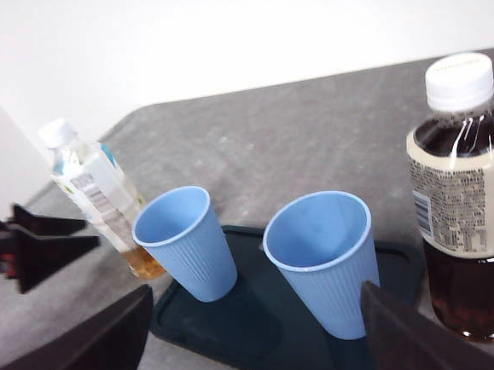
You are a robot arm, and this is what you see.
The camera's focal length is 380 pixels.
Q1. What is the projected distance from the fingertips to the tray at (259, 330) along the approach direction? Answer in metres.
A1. around 0.192 m

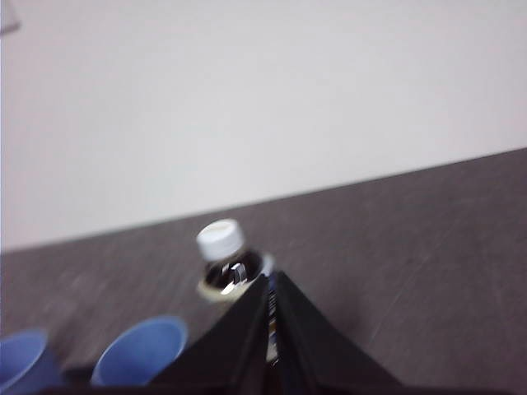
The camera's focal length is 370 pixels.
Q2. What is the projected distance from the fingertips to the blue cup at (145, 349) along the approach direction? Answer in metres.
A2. around 0.180 m

